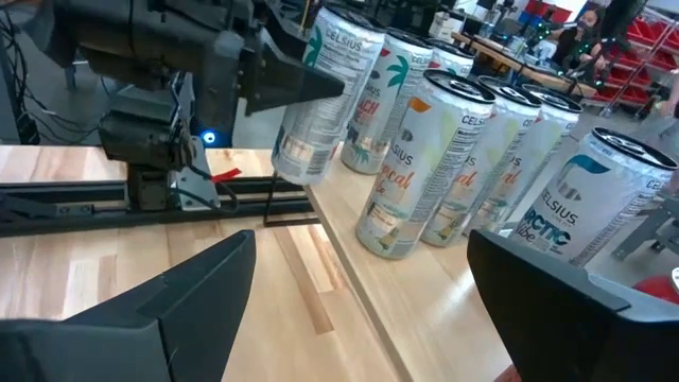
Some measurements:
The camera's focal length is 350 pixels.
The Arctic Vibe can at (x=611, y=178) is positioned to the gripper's right.
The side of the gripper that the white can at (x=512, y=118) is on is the right.
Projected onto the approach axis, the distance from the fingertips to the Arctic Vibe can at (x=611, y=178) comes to one hundred seventeen millimetres.
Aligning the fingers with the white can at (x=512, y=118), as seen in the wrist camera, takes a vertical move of fourteen millimetres up.
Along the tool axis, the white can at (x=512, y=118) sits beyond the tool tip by one hundred sixty-seven millimetres.
